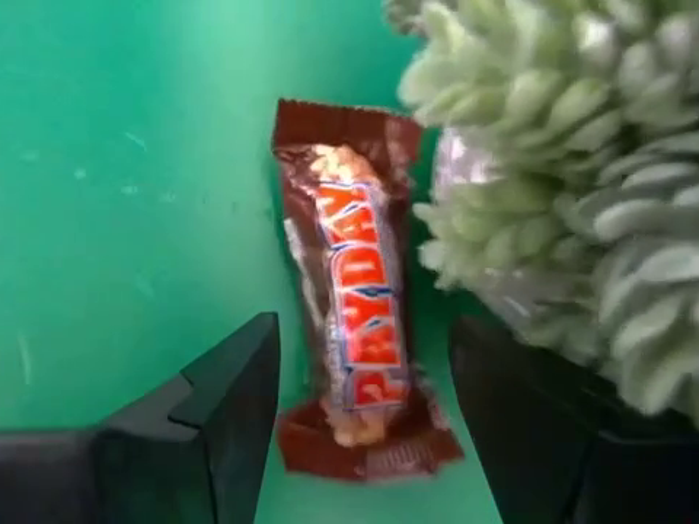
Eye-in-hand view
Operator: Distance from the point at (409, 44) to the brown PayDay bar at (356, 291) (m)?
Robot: About 0.092 m.
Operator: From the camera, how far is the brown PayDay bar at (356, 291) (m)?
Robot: About 0.114 m.
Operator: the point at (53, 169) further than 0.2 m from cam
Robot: No.
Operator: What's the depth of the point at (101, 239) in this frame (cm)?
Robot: About 11.9 cm.
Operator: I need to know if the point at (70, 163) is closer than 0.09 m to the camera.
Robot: No.
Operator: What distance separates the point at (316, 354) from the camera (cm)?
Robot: About 11.8 cm.
